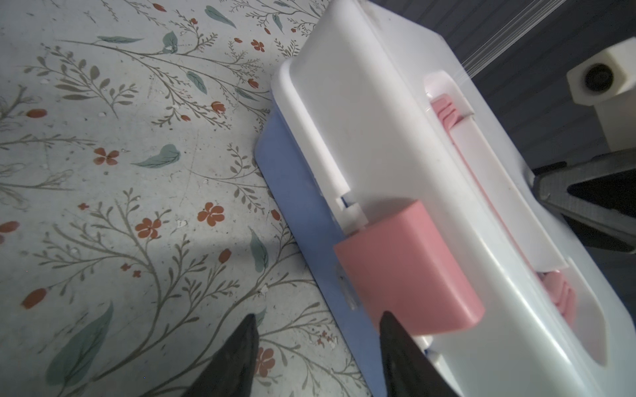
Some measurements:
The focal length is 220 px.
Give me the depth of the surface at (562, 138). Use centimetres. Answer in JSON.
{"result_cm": 52.3}
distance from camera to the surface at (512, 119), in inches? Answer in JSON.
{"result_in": 23.8}
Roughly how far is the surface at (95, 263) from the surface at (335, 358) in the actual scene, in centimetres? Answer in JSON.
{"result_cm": 15.8}
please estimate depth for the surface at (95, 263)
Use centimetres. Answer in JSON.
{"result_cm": 11.7}
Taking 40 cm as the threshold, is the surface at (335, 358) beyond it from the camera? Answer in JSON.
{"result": false}
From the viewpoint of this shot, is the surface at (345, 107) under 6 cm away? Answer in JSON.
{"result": false}
